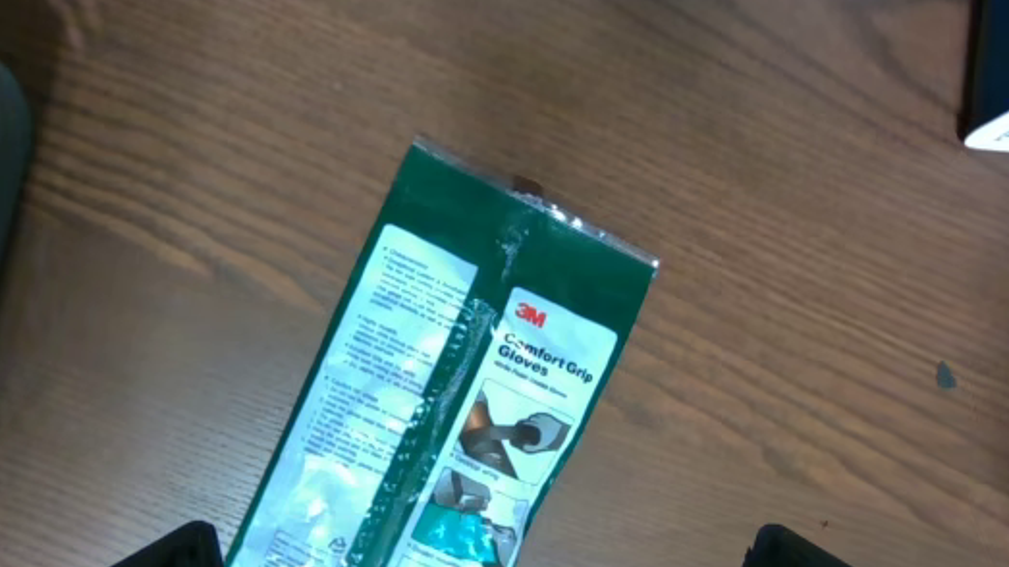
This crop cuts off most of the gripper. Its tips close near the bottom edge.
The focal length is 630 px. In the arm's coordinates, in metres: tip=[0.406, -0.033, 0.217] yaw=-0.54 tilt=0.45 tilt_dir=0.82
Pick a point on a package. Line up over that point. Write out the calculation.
Package: at (485, 317)
Going straight down, the gripper lands at: (433, 398)
Gap right in the image ≈ 0.025 m
Gap up in the image ≈ 0.040 m
Image right, in the arm's axes = (cos(yaw), sin(yaw)) = (cos(-0.54), sin(-0.54)) = (0.858, -0.514)
Image up, in the arm's axes = (-sin(yaw), cos(yaw)) = (0.514, 0.858)
Move = gap right * image right + gap up * image up = 0.025 * (0.858, -0.514) + 0.040 * (0.514, 0.858) = (0.042, 0.021) m
Target = tip + move = (0.406, -0.033) + (0.042, 0.021) = (0.448, -0.012) m
Distance to move = sqrt(0.042^2 + 0.021^2) = 0.047 m
Lined up before moving (within 0.02 m)? 0.047 >= 0.02, so no
